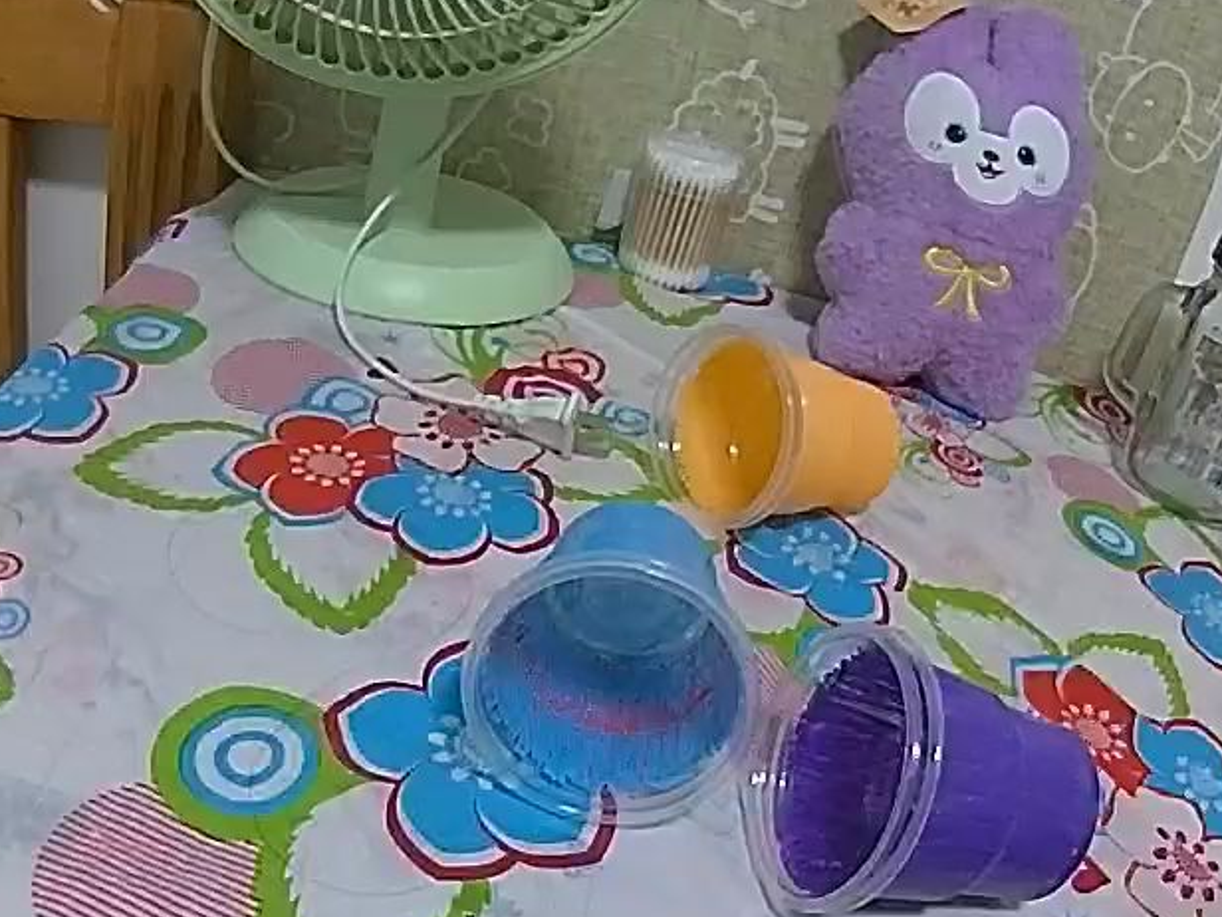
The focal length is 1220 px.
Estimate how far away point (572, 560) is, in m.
0.31
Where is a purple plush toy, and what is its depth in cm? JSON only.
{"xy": [967, 157], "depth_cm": 54.3}
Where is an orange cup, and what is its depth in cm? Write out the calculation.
Position in the image: (768, 435)
Endpoints: (667, 436), (891, 406)
Size in pixels = sqrt((891 - 667)^2 + (436 - 406)^2) = 226 px
True size: about 9.0 cm
Distance from the camera = focal length * true size / size in pixels = 1220 * 9.0 / 226 = 48.6 cm
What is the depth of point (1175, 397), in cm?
54.8
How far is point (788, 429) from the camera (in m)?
0.42
